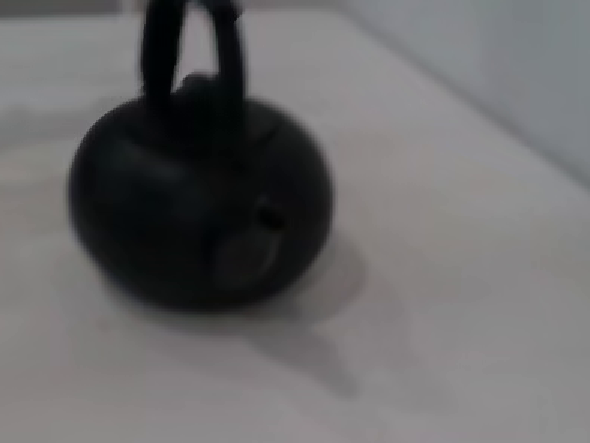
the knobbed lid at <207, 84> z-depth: 0.421 m
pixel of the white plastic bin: not in the image
